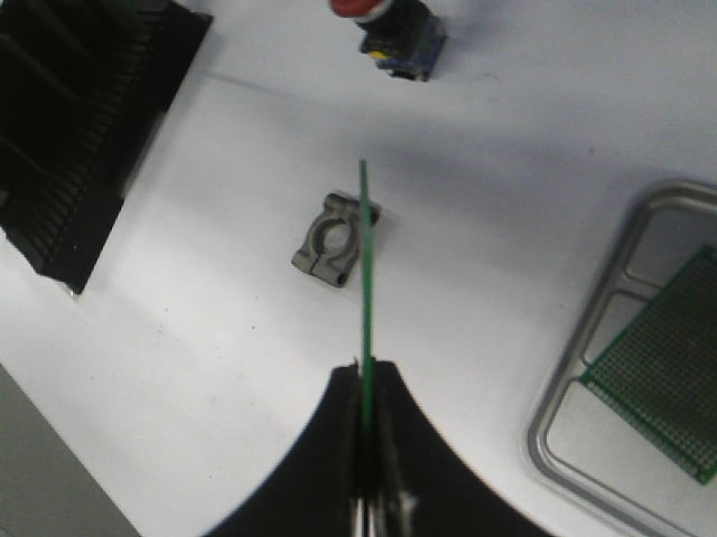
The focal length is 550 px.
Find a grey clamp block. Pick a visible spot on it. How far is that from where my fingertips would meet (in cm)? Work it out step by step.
Where the fingertips would meet: at (369, 406), depth ≈ 11.7 cm
Grey clamp block: at (329, 262), depth ≈ 32.8 cm
Ahead = object depth - fingertip depth = 32.8 - 11.7 = 21.1 cm
Right of the fingertips ≈ -1.8 cm
Down from the fingertips ≈ -2.8 cm
Total distance = √(ahead² + right² + down²) = √(21.1² + (-1.8)² + (-2.8)²) = 21.4 cm
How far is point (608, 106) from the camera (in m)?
0.272
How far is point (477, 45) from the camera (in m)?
0.323
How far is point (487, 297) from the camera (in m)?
0.281
